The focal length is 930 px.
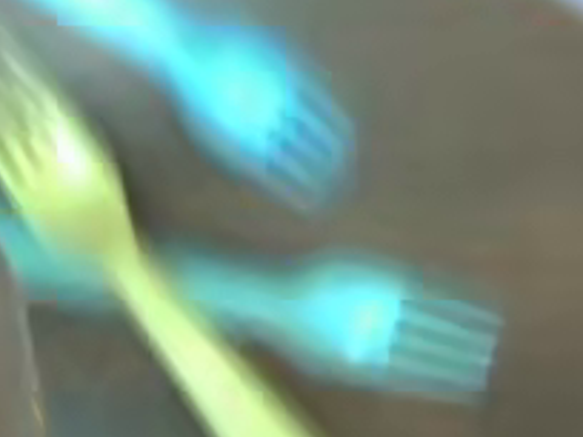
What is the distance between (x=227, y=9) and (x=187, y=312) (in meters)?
0.083

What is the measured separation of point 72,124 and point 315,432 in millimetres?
110

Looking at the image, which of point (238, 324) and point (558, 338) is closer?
point (238, 324)

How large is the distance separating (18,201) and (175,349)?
2.25 inches

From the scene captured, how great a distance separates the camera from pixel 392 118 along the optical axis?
26.7 cm

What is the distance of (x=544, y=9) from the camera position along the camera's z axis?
27.1cm

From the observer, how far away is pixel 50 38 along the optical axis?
24.6cm

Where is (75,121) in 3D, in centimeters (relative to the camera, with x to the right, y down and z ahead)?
(-5.6, -2.5, 23.9)

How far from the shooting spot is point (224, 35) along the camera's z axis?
0.835 feet

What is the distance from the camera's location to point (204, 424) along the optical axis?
0.266 metres

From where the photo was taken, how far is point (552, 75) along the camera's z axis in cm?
27.4

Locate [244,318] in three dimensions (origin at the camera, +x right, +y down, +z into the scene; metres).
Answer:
(-0.014, 0.027, 0.258)

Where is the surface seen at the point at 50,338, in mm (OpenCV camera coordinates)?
(-67, 34, 255)

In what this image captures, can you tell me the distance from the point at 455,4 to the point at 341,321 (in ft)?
0.298

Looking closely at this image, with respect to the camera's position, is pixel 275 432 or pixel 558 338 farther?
pixel 558 338

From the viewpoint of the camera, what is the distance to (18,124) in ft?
0.771

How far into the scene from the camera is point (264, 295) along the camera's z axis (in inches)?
10.19

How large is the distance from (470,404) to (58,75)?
146 millimetres

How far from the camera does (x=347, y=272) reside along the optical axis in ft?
0.879
